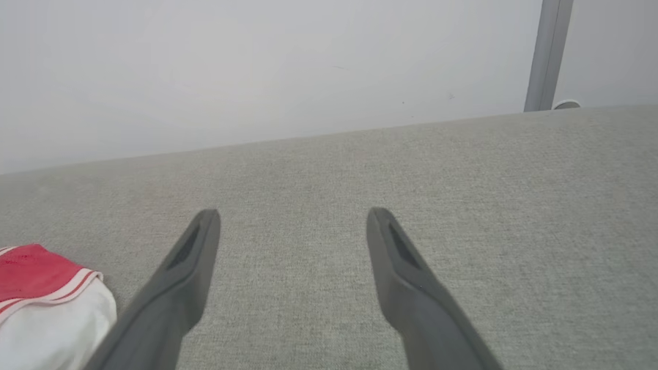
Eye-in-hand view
distance from camera to the spot at (64, 175) (centimeters): 39.0
the spot at (185, 297) distance from viewpoint (centimeters): 8.1
the spot at (569, 83) farther than the spot at (127, 66) by (centimeters): 10.0
the spot at (315, 239) depth (from camera) (centimeters): 24.9
front-most of the spot at (69, 179), the spot at (577, 79): spot at (69, 179)
